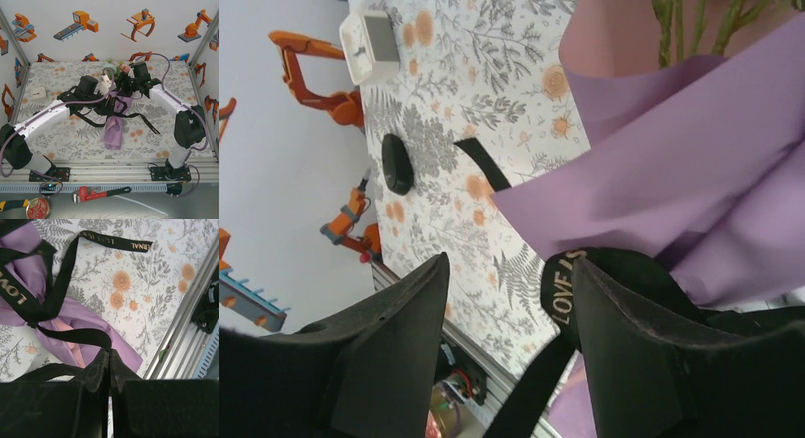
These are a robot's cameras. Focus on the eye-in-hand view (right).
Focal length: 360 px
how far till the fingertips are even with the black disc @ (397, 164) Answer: About 32.5 centimetres, forward only.
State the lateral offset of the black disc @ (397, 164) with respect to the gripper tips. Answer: I'd say 17.3 centimetres left.
